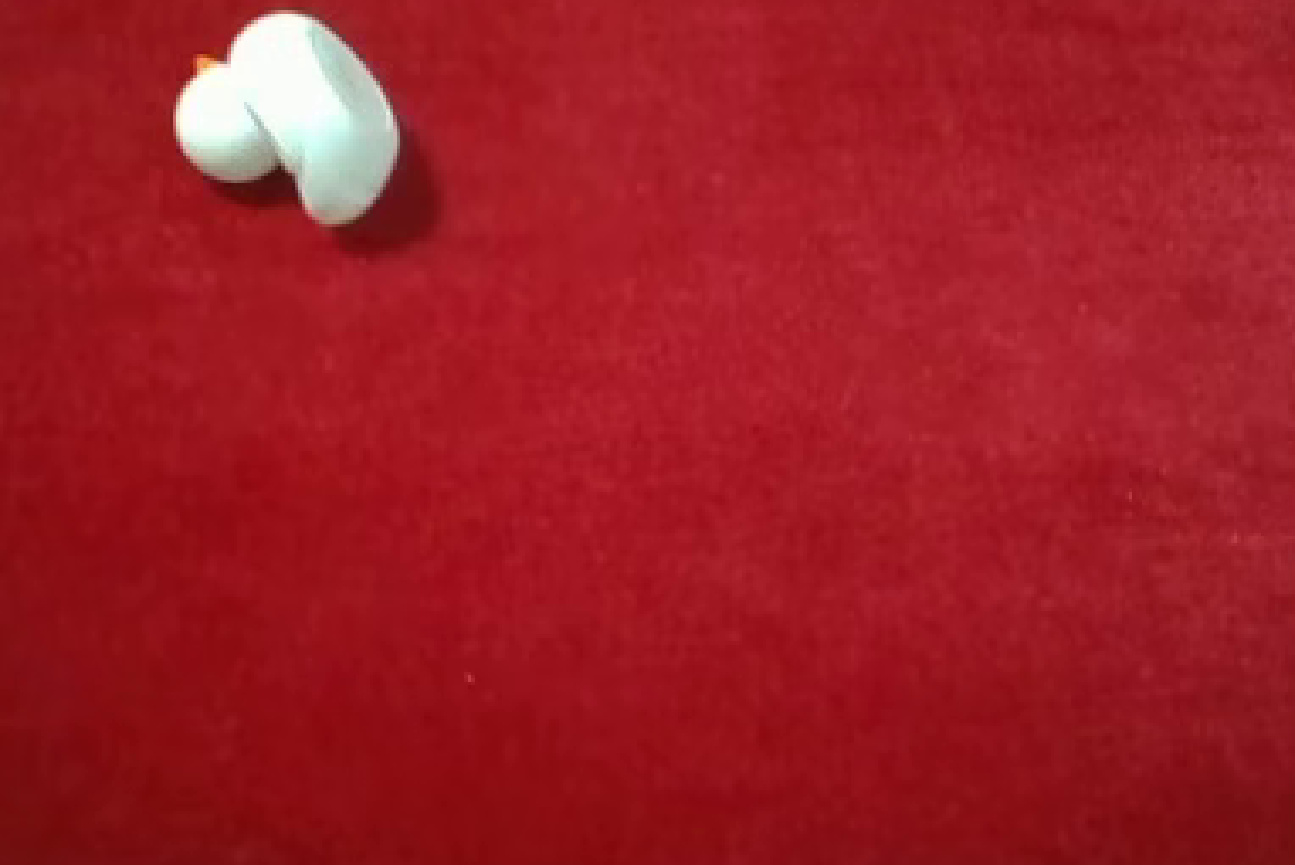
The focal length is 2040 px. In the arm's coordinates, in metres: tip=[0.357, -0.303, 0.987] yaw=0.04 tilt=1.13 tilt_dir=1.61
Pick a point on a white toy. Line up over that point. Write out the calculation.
White toy: at (293, 103)
Where the gripper would land: below the picture
Gap right in the picture ≈ -0.083 m
Gap up in the picture ≈ 0.273 m
Picture right, in the arm's axes = (cos(yaw), sin(yaw)) = (cos(0.04), sin(0.04)) = (0.999, 0.040)
Picture up, in the arm's axes = (-sin(yaw), cos(yaw)) = (-0.040, 0.999)
Move = gap right · picture right + gap up · picture up = -0.083 · (0.999, 0.040) + 0.273 · (-0.040, 0.999) = (-0.094, 0.269) m
New position = tip + move = (0.357, -0.303) + (-0.094, 0.269) = (0.263, -0.034) m
Length of the move = √((-0.094)² + 0.269²) = 0.285 m
Lined up before moving (within 0.02 m)? 0.285 ≥ 0.02, so no
